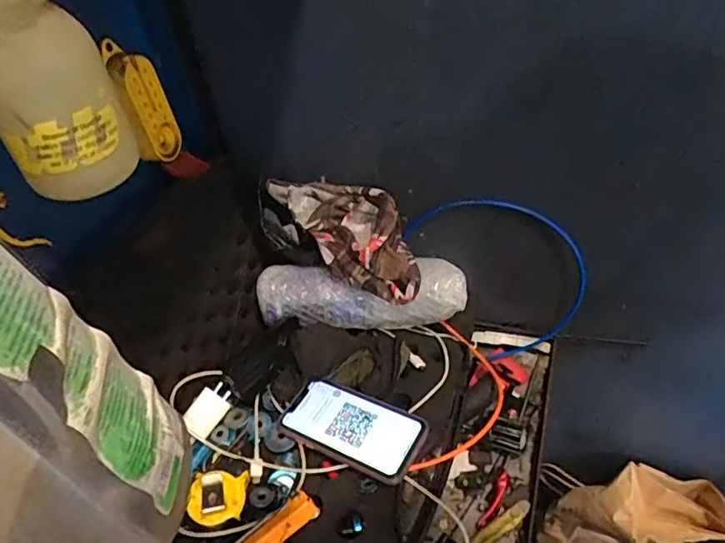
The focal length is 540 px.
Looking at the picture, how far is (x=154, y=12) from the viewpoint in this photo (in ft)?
1.69

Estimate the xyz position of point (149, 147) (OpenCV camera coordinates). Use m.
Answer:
(-0.208, -0.121, 0.532)

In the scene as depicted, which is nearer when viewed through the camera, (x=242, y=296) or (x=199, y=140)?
(x=199, y=140)

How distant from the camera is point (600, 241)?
1.961 feet

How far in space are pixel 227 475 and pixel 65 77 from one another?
18.29 inches

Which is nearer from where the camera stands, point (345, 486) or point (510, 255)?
point (345, 486)

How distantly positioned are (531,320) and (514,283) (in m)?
0.07

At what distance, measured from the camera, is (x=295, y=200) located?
595 mm

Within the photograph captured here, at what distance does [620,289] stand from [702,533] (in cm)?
44.6

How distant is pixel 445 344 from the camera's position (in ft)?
2.10

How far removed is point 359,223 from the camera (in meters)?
0.63

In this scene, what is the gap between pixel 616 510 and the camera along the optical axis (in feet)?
2.60

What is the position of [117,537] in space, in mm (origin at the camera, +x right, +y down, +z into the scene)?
(-76, 82, 168)

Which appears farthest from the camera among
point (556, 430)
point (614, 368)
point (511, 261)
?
point (556, 430)

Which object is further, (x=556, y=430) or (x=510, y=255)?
(x=556, y=430)

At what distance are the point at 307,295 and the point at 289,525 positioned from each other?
24.9 centimetres

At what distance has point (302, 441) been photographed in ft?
1.86

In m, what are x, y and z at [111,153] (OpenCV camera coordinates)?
(-0.088, -0.041, 0.191)

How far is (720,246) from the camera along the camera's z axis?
574 mm

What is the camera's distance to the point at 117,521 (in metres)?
0.17

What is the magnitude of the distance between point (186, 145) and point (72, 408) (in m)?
0.49

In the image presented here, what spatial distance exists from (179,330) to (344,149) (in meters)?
0.28

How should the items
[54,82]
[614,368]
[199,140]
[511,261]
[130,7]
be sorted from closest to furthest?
[54,82]
[130,7]
[199,140]
[511,261]
[614,368]
